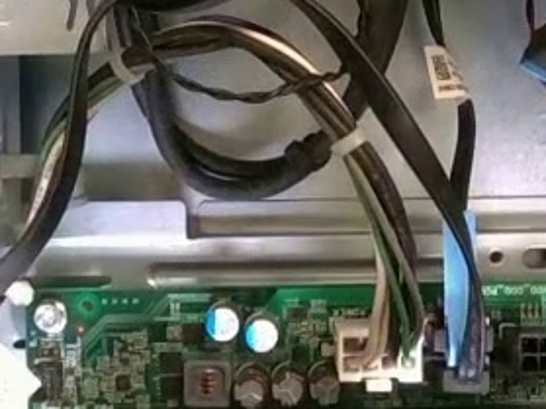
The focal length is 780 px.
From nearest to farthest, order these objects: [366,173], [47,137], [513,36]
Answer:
[366,173]
[47,137]
[513,36]

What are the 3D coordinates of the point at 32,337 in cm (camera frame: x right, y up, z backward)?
(-5.9, -3.3, -19.2)

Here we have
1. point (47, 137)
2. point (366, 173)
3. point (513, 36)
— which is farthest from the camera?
point (513, 36)

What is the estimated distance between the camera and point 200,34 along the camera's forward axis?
0.486 feet

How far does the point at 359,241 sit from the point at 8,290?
0.283 feet

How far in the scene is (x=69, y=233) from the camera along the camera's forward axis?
198 mm

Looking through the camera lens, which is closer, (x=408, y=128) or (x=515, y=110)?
(x=408, y=128)

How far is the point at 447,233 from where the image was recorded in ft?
0.571

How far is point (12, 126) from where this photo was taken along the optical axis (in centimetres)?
19.5

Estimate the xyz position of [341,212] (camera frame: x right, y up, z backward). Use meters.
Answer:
(0.018, -0.002, -0.202)

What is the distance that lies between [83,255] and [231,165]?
0.044 m

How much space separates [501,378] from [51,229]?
112 mm

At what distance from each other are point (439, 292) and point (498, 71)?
0.060 metres

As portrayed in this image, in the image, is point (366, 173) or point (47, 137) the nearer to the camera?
point (366, 173)

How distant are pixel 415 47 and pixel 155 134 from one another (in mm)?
71

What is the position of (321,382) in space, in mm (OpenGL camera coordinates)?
(12, -42, -181)

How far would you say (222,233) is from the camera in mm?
201

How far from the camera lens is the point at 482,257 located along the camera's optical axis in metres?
0.200

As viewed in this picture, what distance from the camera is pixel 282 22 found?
7.86 inches

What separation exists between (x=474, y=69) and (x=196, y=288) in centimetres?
9.1

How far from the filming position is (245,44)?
0.142 metres

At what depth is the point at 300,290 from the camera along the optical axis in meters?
0.194

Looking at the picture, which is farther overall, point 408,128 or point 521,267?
point 521,267
